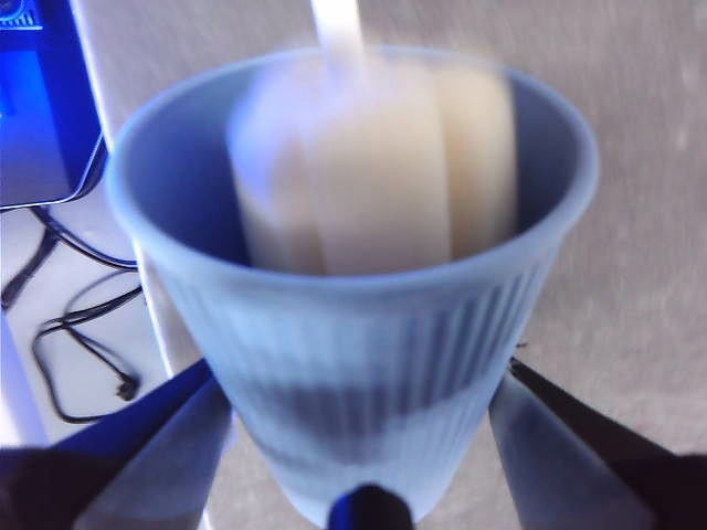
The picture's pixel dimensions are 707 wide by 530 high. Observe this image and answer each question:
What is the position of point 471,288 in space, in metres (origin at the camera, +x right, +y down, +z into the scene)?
(0.014, 0.003, 0.065)

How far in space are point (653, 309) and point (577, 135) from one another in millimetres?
213

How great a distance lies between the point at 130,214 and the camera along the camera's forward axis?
7.0cm

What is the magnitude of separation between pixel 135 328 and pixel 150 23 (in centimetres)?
87.0

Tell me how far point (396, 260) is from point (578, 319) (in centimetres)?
16.1

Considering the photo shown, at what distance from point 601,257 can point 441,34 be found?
128mm

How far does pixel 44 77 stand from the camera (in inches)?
25.19

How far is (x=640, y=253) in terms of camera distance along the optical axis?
0.23m

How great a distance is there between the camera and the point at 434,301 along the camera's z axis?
65 millimetres

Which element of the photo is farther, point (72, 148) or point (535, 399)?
point (72, 148)

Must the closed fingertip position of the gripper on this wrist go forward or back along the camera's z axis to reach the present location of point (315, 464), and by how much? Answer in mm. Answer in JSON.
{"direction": "back", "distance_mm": 36}

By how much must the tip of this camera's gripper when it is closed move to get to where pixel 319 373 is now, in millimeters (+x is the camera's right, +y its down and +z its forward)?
(-6, -9, -59)

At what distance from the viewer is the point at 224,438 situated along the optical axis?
0.385 ft

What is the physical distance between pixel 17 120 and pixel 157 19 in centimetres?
66.3

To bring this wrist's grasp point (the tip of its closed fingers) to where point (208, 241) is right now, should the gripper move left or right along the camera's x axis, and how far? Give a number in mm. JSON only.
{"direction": "left", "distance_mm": 33}

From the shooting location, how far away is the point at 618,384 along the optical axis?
0.27 m

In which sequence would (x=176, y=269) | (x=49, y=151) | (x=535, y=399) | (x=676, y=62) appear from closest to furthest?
(x=176, y=269), (x=535, y=399), (x=676, y=62), (x=49, y=151)

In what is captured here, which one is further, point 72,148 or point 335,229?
point 72,148

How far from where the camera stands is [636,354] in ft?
0.88

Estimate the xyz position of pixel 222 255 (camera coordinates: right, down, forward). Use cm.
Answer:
(-3.1, -0.2, 11.1)

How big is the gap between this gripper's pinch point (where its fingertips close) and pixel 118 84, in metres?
0.10

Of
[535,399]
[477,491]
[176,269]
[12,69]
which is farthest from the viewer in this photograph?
[12,69]

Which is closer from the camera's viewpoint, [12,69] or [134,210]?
[134,210]

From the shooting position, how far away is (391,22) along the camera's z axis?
15.3cm

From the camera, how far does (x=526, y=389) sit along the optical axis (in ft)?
0.35

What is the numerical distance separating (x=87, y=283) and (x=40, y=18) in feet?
1.37

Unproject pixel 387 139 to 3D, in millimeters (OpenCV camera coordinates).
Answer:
(5, -27, 110)
